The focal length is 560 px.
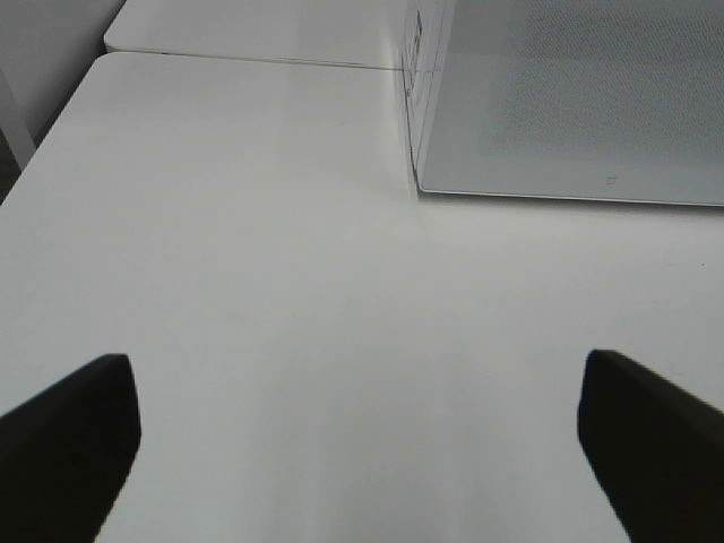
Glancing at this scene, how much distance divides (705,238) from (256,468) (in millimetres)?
435

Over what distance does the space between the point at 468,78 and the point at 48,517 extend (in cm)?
39.8

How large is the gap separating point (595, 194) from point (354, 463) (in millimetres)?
328

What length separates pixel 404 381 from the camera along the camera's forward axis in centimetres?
38.9

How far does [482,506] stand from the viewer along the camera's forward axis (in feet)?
1.092

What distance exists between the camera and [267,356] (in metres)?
0.396

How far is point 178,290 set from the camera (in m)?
0.434

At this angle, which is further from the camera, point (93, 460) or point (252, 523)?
point (252, 523)

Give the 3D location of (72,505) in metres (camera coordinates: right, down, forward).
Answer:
(-0.048, 0.044, 0.095)

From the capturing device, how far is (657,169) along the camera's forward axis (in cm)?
48.9

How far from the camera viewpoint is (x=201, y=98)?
2.051ft

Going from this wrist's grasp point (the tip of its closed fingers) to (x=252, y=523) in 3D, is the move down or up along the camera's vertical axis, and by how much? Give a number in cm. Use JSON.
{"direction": "down", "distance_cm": 12.4}

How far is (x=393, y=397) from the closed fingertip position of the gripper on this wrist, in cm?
26.9

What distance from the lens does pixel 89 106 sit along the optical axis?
0.604 metres

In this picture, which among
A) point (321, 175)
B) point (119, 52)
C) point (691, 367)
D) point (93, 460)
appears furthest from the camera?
point (119, 52)

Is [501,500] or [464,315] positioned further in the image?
[464,315]

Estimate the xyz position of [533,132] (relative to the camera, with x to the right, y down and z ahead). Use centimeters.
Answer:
(14.4, -9.4, 46.3)

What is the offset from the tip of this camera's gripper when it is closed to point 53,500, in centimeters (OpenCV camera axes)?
(-4.9, 0.9, -3.1)

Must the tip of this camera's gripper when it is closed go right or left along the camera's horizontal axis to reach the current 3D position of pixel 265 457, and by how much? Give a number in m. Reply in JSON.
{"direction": "left", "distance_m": 0.058}

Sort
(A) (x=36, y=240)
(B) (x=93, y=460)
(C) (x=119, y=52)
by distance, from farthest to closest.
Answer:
(C) (x=119, y=52) > (A) (x=36, y=240) > (B) (x=93, y=460)

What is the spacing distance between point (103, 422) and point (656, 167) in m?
0.502

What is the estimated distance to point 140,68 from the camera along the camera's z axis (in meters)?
0.662

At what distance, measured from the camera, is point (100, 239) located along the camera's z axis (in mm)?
469

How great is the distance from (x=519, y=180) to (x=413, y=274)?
0.440 feet

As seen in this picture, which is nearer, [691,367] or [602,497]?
[602,497]

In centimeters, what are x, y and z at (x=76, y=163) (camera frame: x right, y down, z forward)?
(-27.0, -8.0, 53.7)

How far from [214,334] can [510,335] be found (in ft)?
0.725
